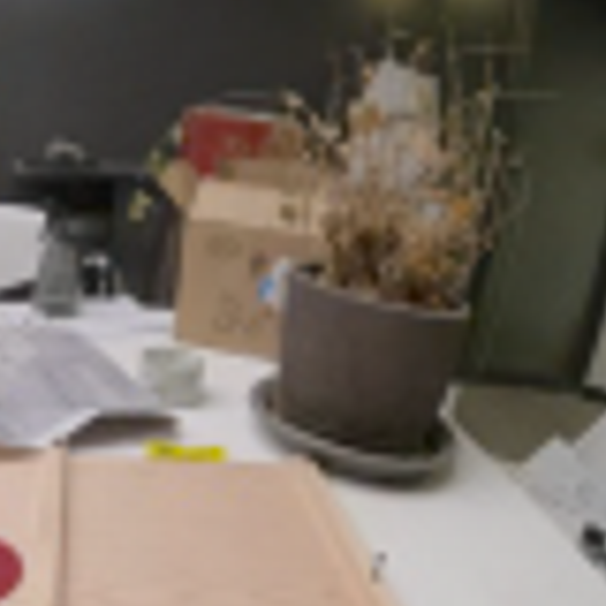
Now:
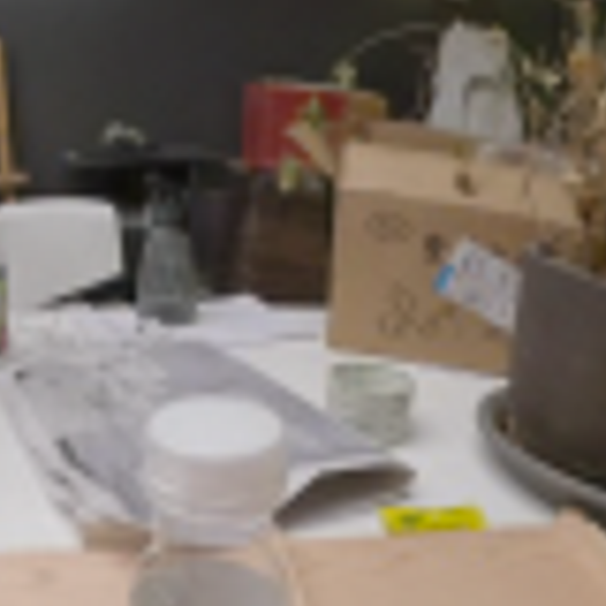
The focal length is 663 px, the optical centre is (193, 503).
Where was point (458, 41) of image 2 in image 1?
[387, 77]
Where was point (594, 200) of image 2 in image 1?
[336, 227]
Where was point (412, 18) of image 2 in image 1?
[352, 53]
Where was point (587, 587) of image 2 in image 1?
[287, 503]
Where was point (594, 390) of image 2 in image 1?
[320, 367]
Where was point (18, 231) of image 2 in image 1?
out of view
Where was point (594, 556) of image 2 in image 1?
[304, 485]
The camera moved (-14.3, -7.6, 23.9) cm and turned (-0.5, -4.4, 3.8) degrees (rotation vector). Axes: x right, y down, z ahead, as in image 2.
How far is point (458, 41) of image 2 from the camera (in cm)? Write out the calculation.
Match in image 1: (387, 77)
Lens distortion: too large to triangulate
Estimated depth ≈ 169.5 cm
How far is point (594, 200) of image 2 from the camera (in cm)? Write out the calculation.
Match in image 1: (336, 227)
Lens distortion: too large to triangulate
Estimated depth ≈ 43.2 cm
